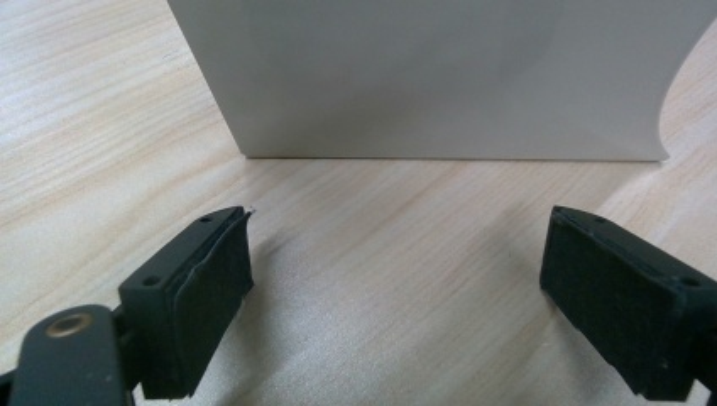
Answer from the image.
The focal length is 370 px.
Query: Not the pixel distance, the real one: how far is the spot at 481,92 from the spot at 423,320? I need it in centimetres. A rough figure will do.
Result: Around 7 centimetres
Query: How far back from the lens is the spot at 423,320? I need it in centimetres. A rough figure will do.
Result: Around 10 centimetres
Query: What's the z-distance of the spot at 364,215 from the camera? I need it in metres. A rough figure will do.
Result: Around 0.12 metres
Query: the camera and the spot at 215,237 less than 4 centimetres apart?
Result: Nope
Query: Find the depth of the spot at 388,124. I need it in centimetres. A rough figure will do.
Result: Around 12 centimetres
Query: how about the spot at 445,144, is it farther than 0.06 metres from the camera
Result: Yep
